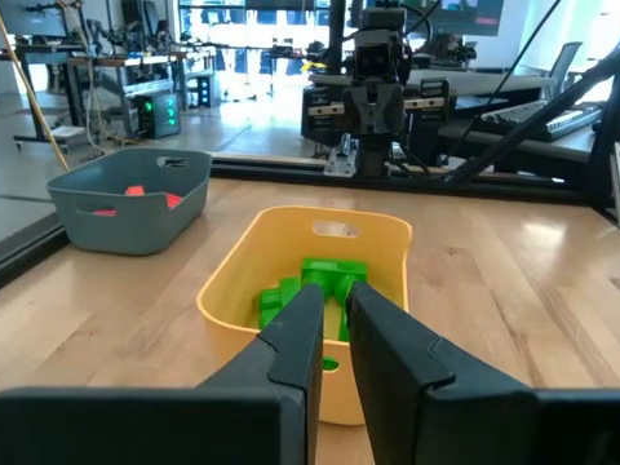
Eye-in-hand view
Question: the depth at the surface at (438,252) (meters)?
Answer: Approximately 0.524 meters

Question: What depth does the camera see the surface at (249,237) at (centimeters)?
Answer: Approximately 37.1 centimeters

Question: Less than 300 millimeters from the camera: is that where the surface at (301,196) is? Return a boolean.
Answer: False

